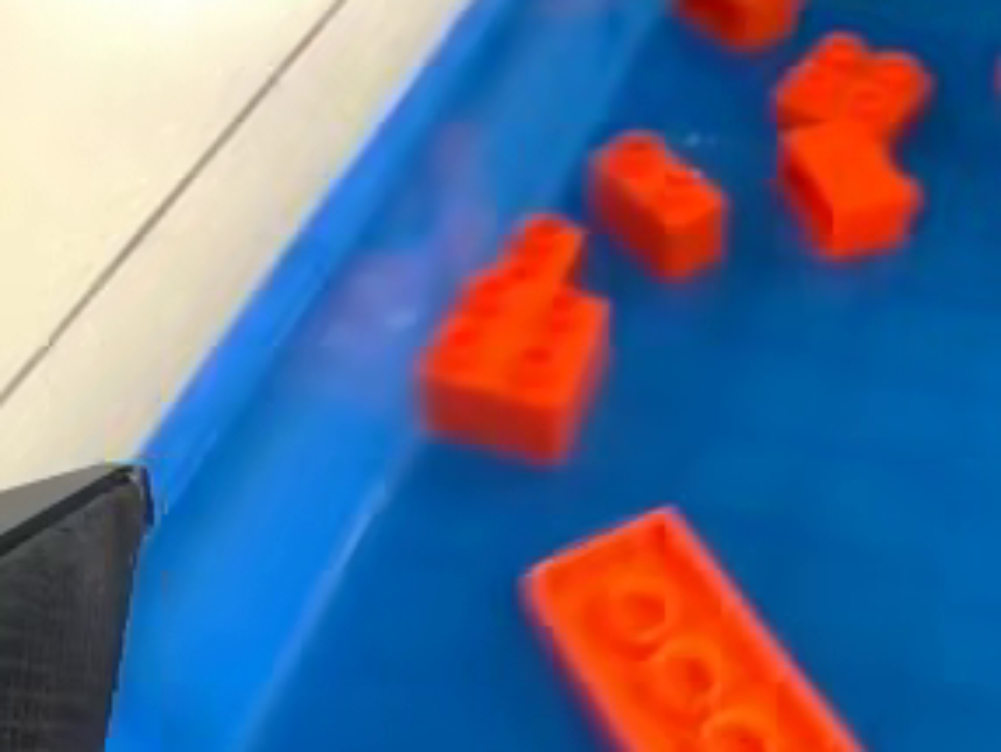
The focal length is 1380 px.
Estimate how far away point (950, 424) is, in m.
0.267
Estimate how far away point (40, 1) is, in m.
0.395
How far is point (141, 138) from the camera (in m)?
0.346
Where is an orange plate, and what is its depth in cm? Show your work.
Location: (719, 725)
Edges: (613, 738), (767, 634)
Apparent span = √((767 - 613)² + (738 - 634)²) = 186 px
Physical span ≈ 3.0 cm
Distance from the camera = focal length × physical span / apparent span = 1380 × 3.0 / 186 = 22.3 cm
